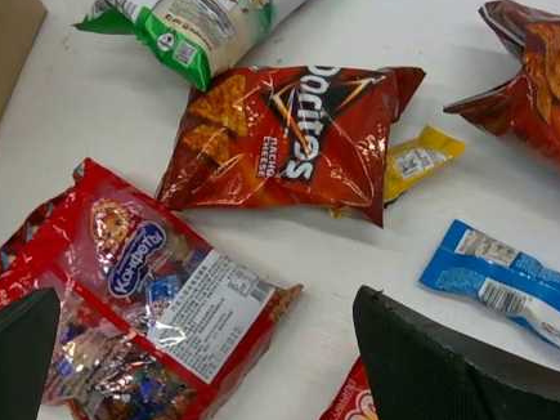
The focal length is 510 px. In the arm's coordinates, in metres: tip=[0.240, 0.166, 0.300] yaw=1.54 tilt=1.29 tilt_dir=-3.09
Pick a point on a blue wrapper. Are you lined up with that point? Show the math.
Blue wrapper: at (513, 290)
Going straight down, the gripper lands at: (299, 387)
Gap right in the picture ≈ 0.162 m
Gap up in the picture ≈ 0.061 m
Picture right, in the arm's axes = (cos(yaw), sin(yaw)) = (cos(1.54), sin(1.54)) = (0.031, 1.000)
Picture up, in the arm's axes = (-sin(yaw), cos(yaw)) = (-1.000, 0.031)
Move = gap right × picture right + gap up × picture up = 0.162 × (0.031, 1.000) + 0.061 × (-1.000, 0.031) = (-0.056, 0.164) m
Goal = tip + move = (0.240, 0.166) + (-0.056, 0.164) = (0.184, 0.330) m
Length of the move = √((-0.056)² + 0.164²) = 0.173 m
Lined up (within 0.02 m)? 0.173 ≥ 0.02, so no
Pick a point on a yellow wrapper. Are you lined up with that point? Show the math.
Yellow wrapper: at (421, 157)
Going straight down, the gripper lands at: (299, 387)
Gap right in the picture ≈ 0.114 m
Gap up in the picture ≈ 0.173 m
Picture right, in the arm's axes = (cos(yaw), sin(yaw)) = (cos(1.54), sin(1.54)) = (0.031, 1.000)
Picture up, in the arm's axes = (-sin(yaw), cos(yaw)) = (-1.000, 0.031)
Move = gap right × picture right + gap up × picture up = 0.114 × (0.031, 1.000) + 0.173 × (-1.000, 0.031) = (-0.169, 0.119) m
Goal = tip + move = (0.240, 0.166) + (-0.169, 0.119) = (0.071, 0.285) m
Length of the move = √((-0.169)² + 0.119²) = 0.207 m
Lined up (within 0.02 m)? 0.207 ≥ 0.02, so no
